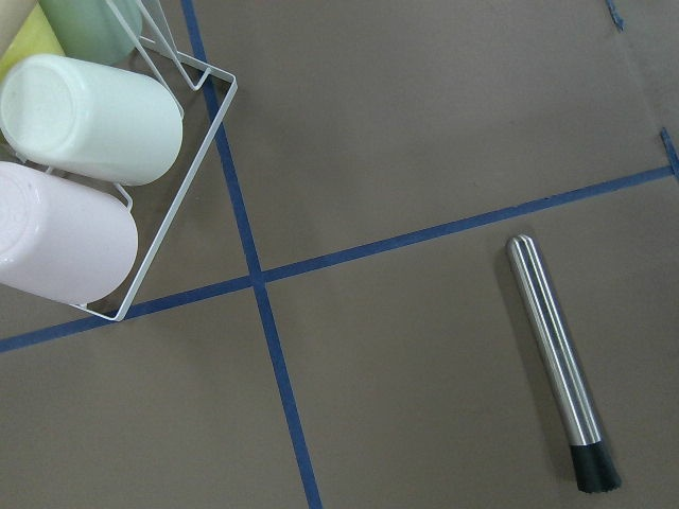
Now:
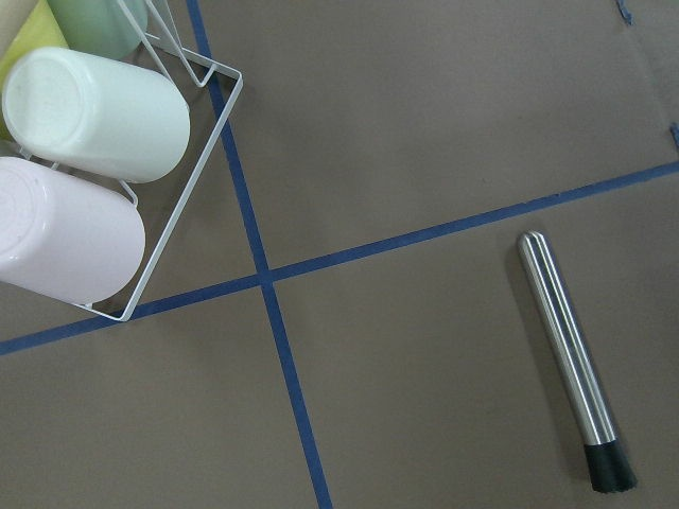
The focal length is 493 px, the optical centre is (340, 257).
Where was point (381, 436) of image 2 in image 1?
[370, 435]
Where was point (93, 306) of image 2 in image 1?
[88, 307]
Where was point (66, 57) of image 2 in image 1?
[59, 64]
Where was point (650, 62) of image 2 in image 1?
[641, 67]
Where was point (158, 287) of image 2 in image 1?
[152, 288]
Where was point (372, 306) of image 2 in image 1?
[363, 308]
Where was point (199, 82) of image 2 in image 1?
[194, 85]
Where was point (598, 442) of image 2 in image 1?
[584, 443]
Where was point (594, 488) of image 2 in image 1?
[579, 488]
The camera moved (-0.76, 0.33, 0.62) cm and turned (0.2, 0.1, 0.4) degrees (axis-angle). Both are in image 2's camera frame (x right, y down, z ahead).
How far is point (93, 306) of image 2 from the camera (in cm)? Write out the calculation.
Match in image 1: (88, 307)
Lens distortion: small
Corrected for the turn = (88, 307) rotated by (-0.2, -0.1, -0.4) degrees = (87, 311)
Parallax in x = 87 - 93 = -6 px, too small to triangulate
Depth by eye ≈ 38.2 cm
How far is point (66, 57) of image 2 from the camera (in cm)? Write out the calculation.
Match in image 1: (59, 64)
Lens distortion: small
Corrected for the turn = (59, 64) rotated by (-0.2, -0.1, -0.4) degrees = (57, 68)
Parallax in y = 68 - 57 = 11 px
Pixels from centre = 68 - 257 = -189 px
Depth = (focal length × move down - pixels from centre × move ahead) / parallax = (493 × 0.33 - (-189) × 0.62) / 11 = (162.69 - (-117.18)) / 11 = 279.87 / 11 = 25.4 cm
